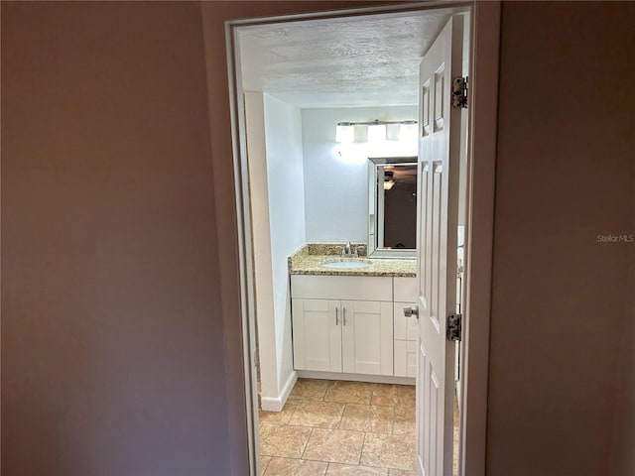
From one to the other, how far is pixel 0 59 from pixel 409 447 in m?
2.58

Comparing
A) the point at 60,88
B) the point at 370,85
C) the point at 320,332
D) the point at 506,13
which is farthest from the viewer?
the point at 320,332

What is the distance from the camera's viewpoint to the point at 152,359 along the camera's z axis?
59.6 inches

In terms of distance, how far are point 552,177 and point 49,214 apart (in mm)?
1512

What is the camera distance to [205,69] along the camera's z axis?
131 cm

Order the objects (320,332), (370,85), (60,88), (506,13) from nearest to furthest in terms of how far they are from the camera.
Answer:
(506,13) → (60,88) → (370,85) → (320,332)

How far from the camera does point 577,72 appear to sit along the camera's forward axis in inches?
45.4

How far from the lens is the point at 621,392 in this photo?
127 cm

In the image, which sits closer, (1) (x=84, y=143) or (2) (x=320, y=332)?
(1) (x=84, y=143)

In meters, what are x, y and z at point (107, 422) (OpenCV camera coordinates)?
(-0.73, 0.64, 1.59)

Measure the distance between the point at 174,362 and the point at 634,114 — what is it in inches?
59.3

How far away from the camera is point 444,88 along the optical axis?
1.42 m

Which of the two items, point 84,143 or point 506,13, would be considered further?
point 84,143

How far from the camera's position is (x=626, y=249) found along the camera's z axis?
1207mm

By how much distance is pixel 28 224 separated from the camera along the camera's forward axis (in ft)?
4.89

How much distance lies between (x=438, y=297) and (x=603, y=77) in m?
0.80

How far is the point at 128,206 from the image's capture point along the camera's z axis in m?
1.42

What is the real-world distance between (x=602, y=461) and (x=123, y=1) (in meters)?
1.92

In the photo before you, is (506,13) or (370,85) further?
(370,85)

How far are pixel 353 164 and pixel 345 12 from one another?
2419mm

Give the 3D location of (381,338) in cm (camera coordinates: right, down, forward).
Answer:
(45, 71, 321)

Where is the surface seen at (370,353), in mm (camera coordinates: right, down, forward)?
(379, 825, 3252)

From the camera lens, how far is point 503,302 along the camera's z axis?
1279 mm
